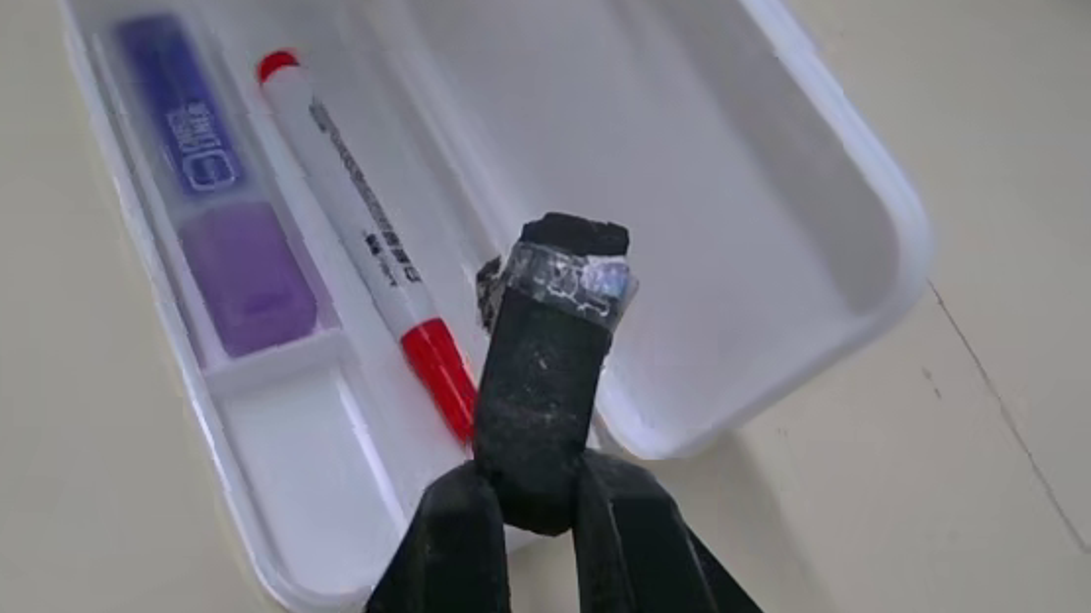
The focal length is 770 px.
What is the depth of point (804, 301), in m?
0.158
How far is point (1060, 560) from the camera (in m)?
0.265
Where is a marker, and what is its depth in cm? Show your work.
Location: (358, 219)
Opposite edges: (350, 258), (396, 233)
Size in pixels = √((396 − 350)² + (258 − 233)²) = 52 px
Physical size ≈ 1.7 cm
Distance from the camera = focal length × physical size / size in pixels = 770 × 1.7 / 52 = 25.2 cm
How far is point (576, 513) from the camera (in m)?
0.096
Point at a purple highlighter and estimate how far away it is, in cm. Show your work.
Location: (250, 278)
Opposite edges: (165, 200), (246, 164)
Size in pixels = √((246 − 165)² + (200 − 164)²) = 89 px
Physical size ≈ 2.5 cm
Distance from the camera = focal length × physical size / size in pixels = 770 × 2.5 / 89 = 21.6 cm
